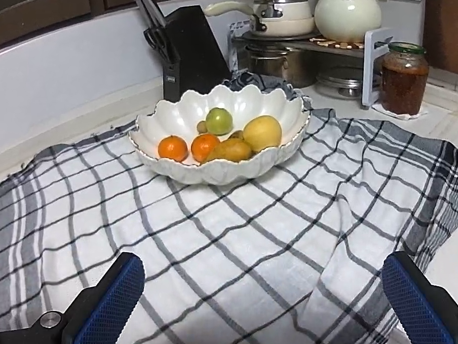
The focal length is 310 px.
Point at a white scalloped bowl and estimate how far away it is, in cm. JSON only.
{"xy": [173, 119], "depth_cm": 54.7}
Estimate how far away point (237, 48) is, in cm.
79.5
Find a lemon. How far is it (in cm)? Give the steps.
Pixel: (262, 132)
Edge pixels: (243, 138), (281, 127)
Apparent size = sqrt((281 - 243)**2 + (138 - 127)**2) = 40 px
True size ~ 5.9 cm
Distance from the camera = focal length * true size / apparent size = 310 * 5.9 / 40 = 45.7 cm
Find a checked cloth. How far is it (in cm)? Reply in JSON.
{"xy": [262, 315], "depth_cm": 26.0}
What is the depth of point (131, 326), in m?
0.244
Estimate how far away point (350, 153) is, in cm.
48.4
